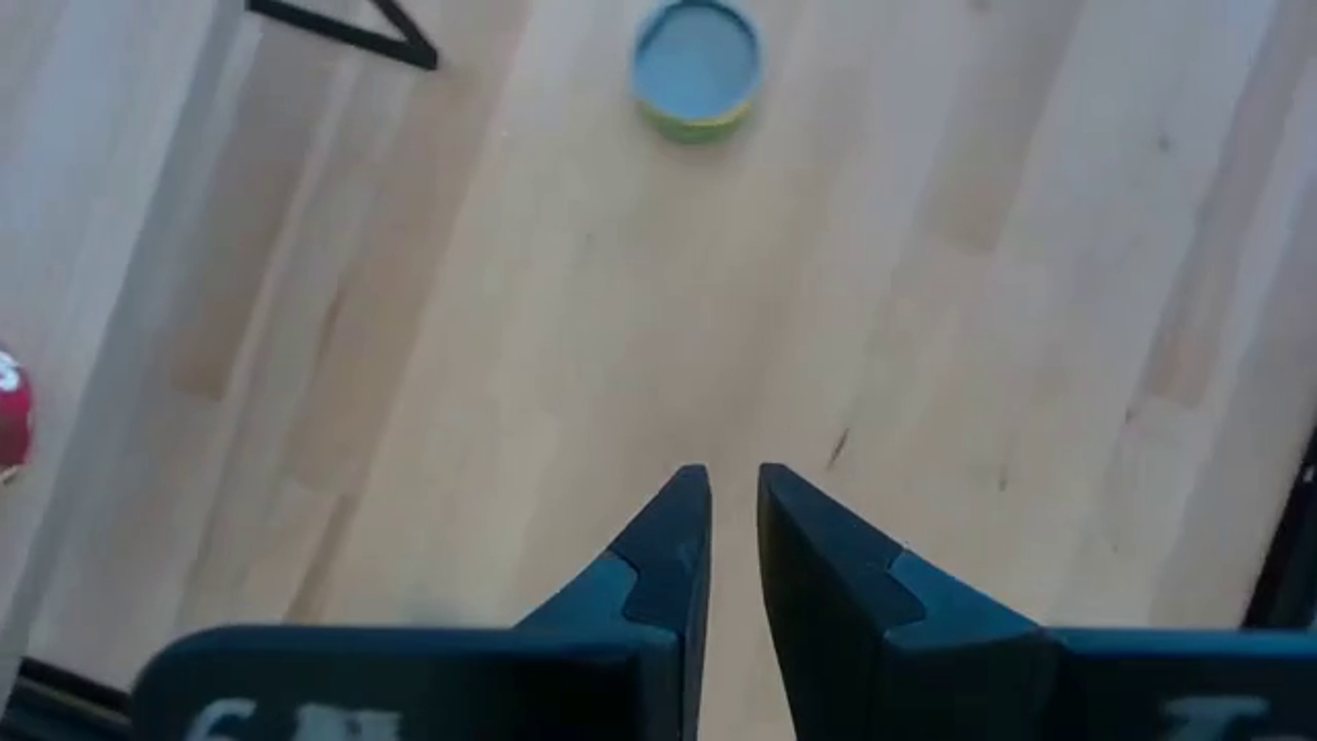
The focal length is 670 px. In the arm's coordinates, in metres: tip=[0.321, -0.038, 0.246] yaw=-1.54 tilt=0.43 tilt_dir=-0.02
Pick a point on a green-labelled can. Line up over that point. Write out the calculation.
Green-labelled can: at (696, 62)
Going straight down, the gripper lands at: (676, 450)
Offset right in the picture ≈ 0.011 m
Offset up in the picture ≈ 0.198 m
Picture right, in the arm's axes = (cos(yaw), sin(yaw)) = (cos(-1.54), sin(-1.54)) = (0.031, -1.000)
Picture up, in the arm's axes = (-sin(yaw), cos(yaw)) = (1.000, 0.031)
Move = offset right * picture right + offset up * picture up = 0.011 * (0.031, -1.000) + 0.198 * (1.000, 0.031) = (0.198, -0.005) m
Target = tip + move = (0.321, -0.038) + (0.198, -0.005) = (0.519, -0.043) m
Length of the move = sqrt(0.198^2 + (-0.005)^2) = 0.198 m
Lined up already (within 0.02 m)? 0.198 >= 0.02, so no
